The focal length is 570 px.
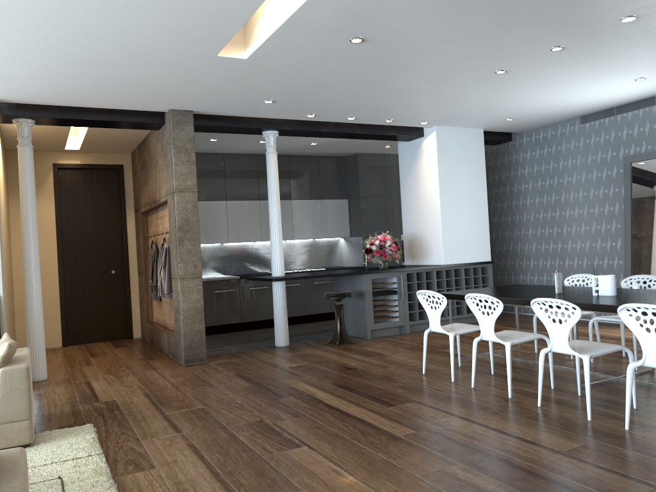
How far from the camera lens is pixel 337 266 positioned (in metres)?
11.0

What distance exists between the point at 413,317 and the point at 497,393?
362 centimetres

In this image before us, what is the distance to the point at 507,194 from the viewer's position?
9633 mm

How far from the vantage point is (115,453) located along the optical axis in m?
3.76

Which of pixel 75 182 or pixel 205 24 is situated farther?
pixel 75 182

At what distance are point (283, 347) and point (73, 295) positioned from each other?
3.65 metres

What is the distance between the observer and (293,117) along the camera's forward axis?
7.37 m

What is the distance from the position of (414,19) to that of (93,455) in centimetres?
386

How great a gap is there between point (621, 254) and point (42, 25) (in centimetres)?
735

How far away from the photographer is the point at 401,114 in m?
7.54

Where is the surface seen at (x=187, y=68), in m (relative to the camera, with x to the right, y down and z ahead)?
(-1.29, -1.63, 5.20)

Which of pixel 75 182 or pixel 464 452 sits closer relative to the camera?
pixel 464 452

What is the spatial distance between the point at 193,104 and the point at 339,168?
460cm

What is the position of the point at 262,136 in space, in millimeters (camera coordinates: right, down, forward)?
(-884, -1494, 7725)

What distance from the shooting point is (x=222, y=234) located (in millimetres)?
9607

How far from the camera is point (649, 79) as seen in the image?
21.4 ft

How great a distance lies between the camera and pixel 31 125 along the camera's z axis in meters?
6.37

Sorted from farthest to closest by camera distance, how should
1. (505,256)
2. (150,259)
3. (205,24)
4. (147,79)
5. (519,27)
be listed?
(505,256), (150,259), (147,79), (519,27), (205,24)

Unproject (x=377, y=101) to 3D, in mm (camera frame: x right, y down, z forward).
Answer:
(586, -1728, 6794)

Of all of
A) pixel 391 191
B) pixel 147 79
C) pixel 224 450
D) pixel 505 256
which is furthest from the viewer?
pixel 391 191

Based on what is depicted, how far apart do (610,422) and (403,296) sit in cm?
434

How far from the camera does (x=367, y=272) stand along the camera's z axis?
777 centimetres

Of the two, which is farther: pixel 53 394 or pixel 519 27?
pixel 53 394
